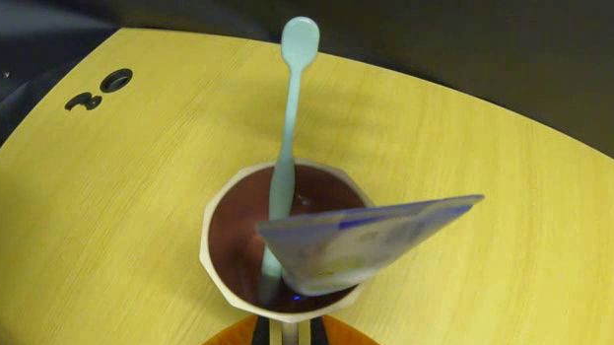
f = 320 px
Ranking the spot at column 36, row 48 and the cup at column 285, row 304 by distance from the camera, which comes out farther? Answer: The spot at column 36, row 48 sits farther back.
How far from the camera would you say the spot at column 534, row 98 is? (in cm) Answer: That's 29.6 centimetres.
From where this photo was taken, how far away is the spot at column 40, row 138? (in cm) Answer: I'd say 35.3 centimetres.
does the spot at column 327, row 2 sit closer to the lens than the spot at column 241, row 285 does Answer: no
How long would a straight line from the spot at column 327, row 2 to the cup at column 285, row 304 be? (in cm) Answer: Roughly 32.1 centimetres.
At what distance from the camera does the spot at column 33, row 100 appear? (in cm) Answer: Roughly 48.6 centimetres.
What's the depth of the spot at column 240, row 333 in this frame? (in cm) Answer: Maybe 11.8 centimetres.
